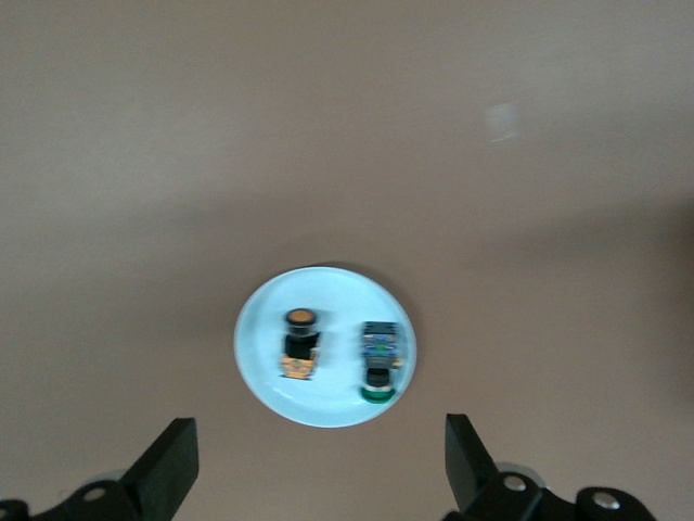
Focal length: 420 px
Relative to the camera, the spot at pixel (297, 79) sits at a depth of 37.5 centimetres.
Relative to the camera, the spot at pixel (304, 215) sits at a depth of 41.1 centimetres.
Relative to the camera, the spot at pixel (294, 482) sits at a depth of 51.0 centimetres.
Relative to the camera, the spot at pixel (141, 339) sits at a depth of 46.6 centimetres.
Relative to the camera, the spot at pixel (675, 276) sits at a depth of 40.1 centimetres.
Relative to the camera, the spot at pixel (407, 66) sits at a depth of 36.5 centimetres.
